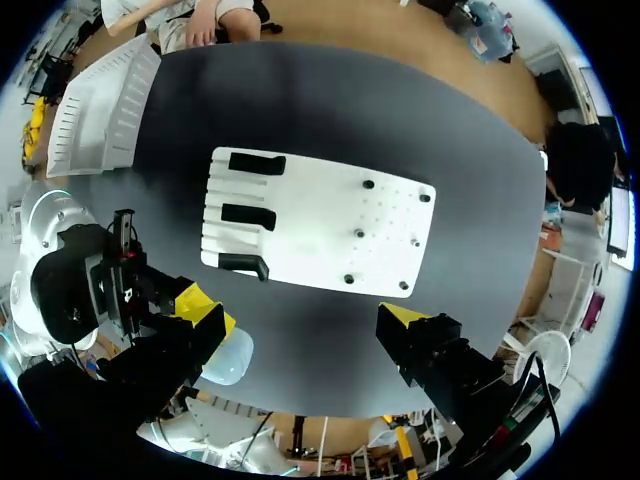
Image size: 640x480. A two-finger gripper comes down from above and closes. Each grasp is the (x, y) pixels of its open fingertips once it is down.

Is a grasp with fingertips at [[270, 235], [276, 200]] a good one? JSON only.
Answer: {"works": true}

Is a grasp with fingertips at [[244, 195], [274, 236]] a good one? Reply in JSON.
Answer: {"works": false, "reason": "slips"}

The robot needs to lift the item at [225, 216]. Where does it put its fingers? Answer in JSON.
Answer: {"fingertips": [[250, 231], [254, 197]]}

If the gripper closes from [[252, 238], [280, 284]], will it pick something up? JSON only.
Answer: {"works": true}

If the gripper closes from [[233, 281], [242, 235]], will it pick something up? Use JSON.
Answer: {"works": true}

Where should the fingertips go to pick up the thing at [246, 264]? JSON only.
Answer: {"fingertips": [[246, 276], [248, 245]]}

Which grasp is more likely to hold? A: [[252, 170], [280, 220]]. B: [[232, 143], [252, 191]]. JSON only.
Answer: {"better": "B", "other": "finger_hits_object"}

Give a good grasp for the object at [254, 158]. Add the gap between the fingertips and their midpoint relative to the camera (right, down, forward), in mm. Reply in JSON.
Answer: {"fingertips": [[256, 183], [263, 148]], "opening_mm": 42, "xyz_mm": [-57, -79, 235]}

